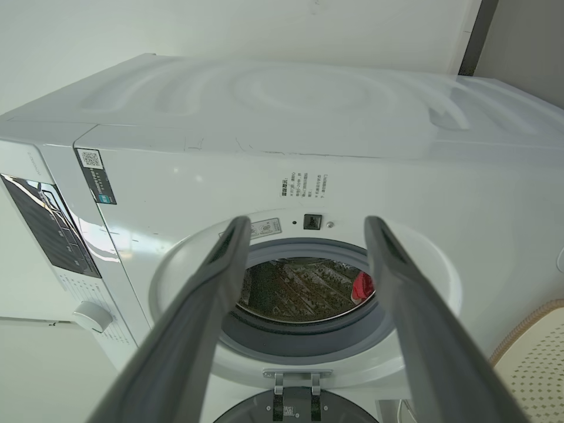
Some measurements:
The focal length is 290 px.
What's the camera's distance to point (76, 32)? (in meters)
Approximately 0.756 m
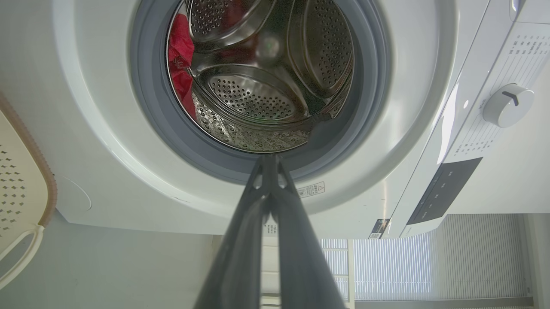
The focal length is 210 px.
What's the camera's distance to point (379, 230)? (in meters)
Approximately 0.408 m
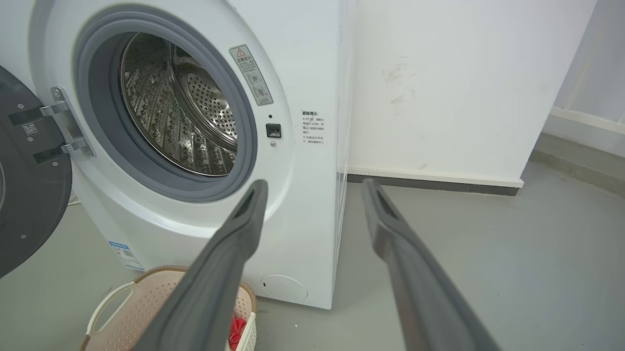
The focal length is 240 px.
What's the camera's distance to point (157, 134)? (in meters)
Approximately 0.699 m
